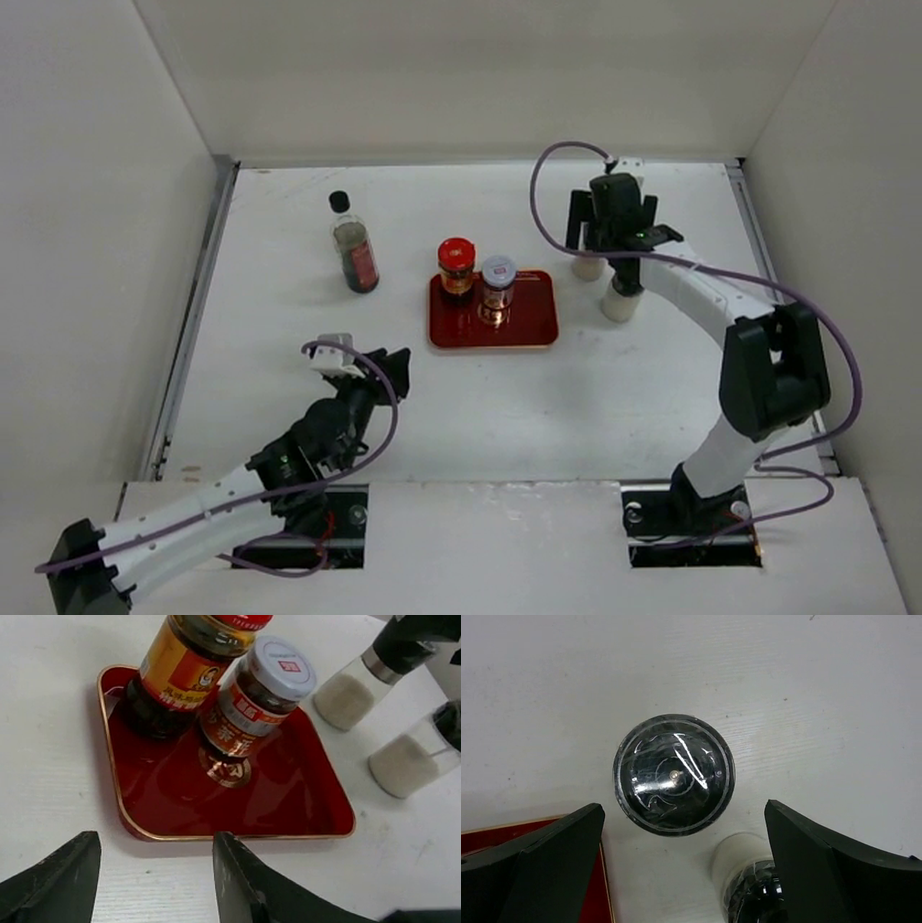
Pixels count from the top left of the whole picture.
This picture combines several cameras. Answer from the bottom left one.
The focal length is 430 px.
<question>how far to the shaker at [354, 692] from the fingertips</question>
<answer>About 41.4 cm.</answer>
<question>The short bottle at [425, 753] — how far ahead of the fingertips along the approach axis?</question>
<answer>About 23.2 cm.</answer>
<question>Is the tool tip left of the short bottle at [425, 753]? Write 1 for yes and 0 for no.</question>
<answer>1</answer>
